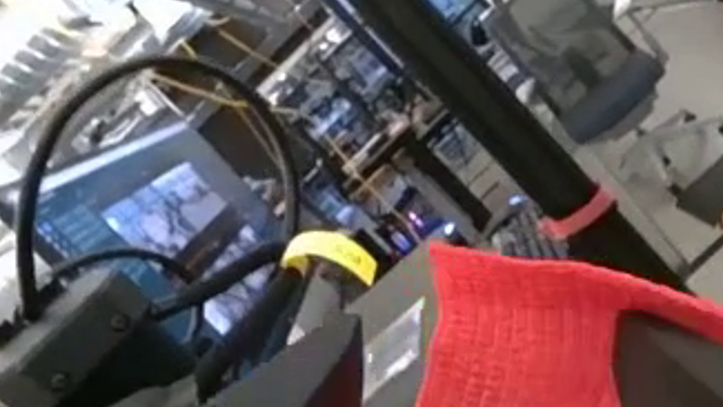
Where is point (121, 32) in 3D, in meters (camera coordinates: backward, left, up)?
(-4.677, 1.482, 1.065)

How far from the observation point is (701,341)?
85mm

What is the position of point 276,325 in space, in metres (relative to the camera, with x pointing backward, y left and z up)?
(-0.238, 0.027, -0.040)

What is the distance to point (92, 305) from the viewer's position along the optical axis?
255 millimetres

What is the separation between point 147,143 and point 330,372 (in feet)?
4.14

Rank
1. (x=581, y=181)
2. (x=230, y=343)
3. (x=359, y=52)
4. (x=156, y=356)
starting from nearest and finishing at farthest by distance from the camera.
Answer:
(x=230, y=343) → (x=156, y=356) → (x=581, y=181) → (x=359, y=52)

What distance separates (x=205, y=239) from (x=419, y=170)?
258.1 centimetres

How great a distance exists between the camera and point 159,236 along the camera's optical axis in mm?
1103

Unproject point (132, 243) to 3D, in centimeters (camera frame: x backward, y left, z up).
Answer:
(-103.1, 31.3, -5.6)

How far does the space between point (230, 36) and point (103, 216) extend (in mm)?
4012

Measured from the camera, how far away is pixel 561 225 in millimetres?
490

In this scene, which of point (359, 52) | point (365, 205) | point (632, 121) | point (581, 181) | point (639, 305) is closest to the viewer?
point (639, 305)

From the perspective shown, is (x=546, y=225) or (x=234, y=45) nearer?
(x=546, y=225)

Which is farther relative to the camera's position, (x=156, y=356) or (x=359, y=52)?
(x=359, y=52)

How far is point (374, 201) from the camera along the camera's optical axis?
383.7 centimetres

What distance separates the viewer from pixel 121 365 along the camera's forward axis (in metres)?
0.26

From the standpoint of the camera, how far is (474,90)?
47.4cm

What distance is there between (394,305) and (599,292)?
3.947 ft

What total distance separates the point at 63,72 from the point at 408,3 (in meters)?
4.53

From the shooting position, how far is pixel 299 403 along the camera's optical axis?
74mm

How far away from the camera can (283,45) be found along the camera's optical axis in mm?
4778

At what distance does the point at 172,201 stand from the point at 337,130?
3138 mm

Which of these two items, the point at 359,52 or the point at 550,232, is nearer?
the point at 550,232
